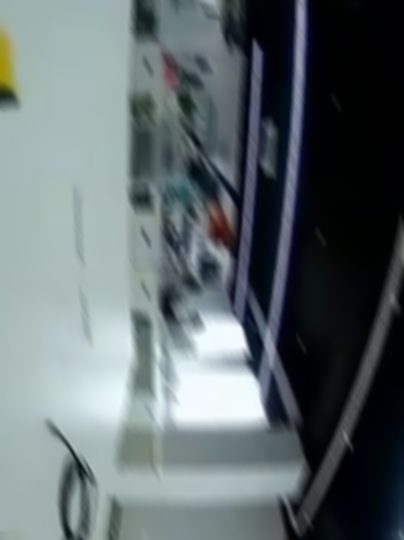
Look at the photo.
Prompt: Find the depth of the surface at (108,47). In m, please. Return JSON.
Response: {"estimate_m": 0.74}

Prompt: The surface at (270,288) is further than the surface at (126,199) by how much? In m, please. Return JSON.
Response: {"estimate_m": 5.02}

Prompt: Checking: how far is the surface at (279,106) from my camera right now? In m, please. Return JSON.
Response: {"estimate_m": 5.74}

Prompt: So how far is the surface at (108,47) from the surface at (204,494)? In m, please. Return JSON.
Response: {"estimate_m": 4.96}

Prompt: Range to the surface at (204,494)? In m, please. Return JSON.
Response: {"estimate_m": 4.30}

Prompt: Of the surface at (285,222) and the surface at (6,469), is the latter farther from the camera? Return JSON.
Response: {"estimate": false}

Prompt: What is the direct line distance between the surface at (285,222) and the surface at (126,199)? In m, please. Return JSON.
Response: {"estimate_m": 4.64}

